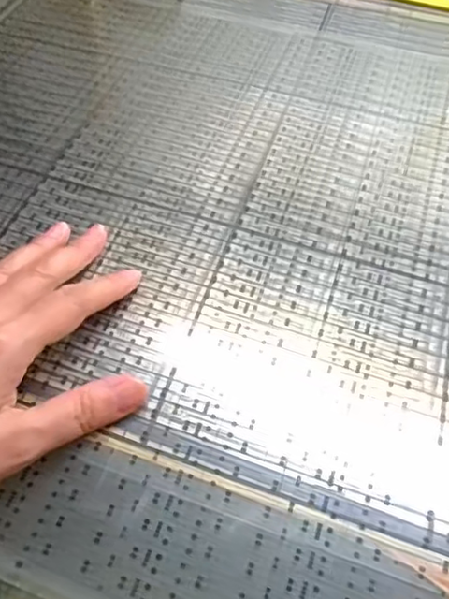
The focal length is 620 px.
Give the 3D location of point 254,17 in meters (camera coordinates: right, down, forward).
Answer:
(0.025, -0.233, 0.496)

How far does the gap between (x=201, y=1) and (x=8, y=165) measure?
0.802ft

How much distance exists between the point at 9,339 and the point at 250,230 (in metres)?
0.149

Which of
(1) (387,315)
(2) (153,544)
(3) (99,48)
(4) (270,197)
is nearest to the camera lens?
(2) (153,544)

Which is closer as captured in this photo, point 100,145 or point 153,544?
point 153,544

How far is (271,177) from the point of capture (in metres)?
0.379

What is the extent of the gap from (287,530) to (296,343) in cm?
8.7

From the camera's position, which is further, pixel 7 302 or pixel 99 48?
pixel 99 48

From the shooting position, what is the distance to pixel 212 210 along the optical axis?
36.0 centimetres

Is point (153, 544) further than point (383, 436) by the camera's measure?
No

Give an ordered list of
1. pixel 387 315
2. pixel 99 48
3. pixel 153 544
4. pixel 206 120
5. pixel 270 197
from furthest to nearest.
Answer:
1. pixel 99 48
2. pixel 206 120
3. pixel 270 197
4. pixel 387 315
5. pixel 153 544

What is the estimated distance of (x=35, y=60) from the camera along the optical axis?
0.450 m

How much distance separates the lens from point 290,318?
0.318 meters

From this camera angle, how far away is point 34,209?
1.166ft

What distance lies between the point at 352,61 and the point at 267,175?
0.149 m

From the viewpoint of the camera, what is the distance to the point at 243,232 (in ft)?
1.150

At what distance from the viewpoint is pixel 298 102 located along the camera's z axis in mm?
426

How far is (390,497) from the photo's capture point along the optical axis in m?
0.269

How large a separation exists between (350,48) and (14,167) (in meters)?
0.273

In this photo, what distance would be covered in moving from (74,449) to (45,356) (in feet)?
0.161

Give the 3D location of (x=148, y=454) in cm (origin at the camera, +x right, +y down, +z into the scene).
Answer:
(-3.3, 6.6, 27.6)

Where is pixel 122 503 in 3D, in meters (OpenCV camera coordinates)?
(-0.043, 0.083, 0.264)

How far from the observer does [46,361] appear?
29.7 centimetres
